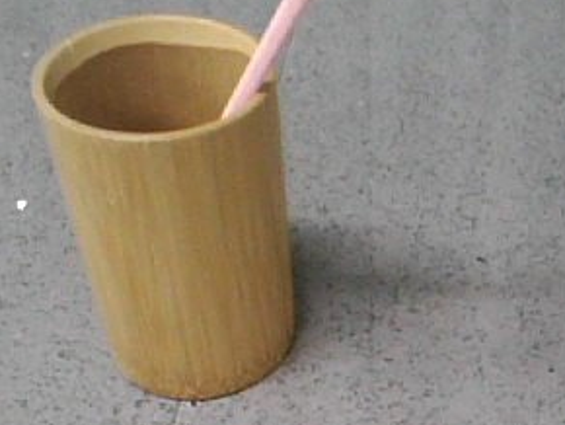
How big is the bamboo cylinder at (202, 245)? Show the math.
Actual size: about 14.9 cm
Edges: (134, 17), (245, 386)
Apparent size = sqrt((245 - 134)^2 + (386 - 17)^2) = 385 px
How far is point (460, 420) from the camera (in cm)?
39.4
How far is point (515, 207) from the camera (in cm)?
48.8
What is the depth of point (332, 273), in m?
0.453
